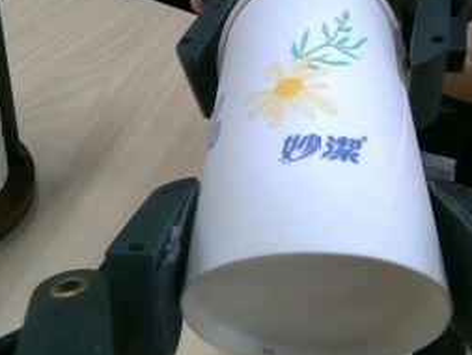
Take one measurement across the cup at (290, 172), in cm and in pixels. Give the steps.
True size ≈ 4.4 cm
Edge pixels: (201, 189), (416, 149)
Apparent size = √((416 - 201)² + (189 - 149)²) = 219 px
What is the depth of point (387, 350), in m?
0.086
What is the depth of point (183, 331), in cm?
18.3
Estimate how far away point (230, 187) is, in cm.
7.6
